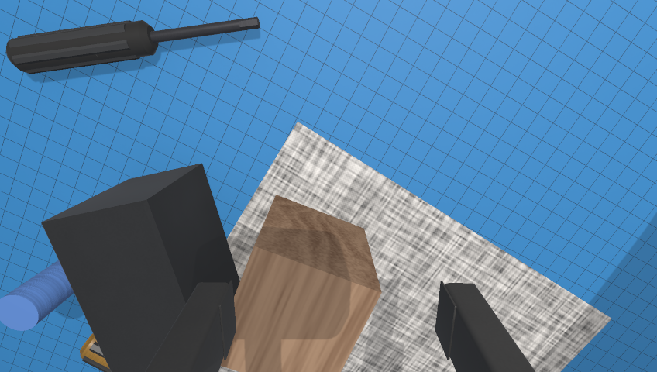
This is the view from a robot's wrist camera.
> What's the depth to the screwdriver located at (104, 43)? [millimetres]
Roughly 187mm.
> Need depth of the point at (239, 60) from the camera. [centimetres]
Roughly 20.8cm.
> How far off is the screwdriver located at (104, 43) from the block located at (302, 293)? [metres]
Roughly 0.162m.
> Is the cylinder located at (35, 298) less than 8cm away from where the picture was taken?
No.
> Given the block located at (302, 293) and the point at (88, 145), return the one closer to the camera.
The block located at (302, 293).
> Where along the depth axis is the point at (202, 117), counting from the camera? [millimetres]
Roughly 216mm.
